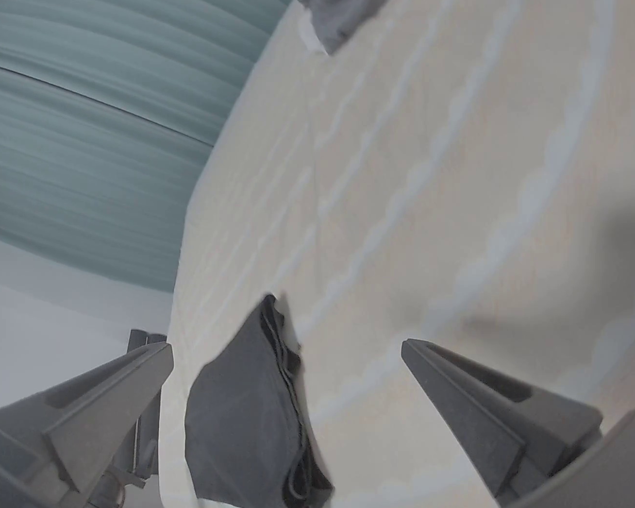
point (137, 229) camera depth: 169 cm
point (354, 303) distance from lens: 20 cm
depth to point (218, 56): 108 cm
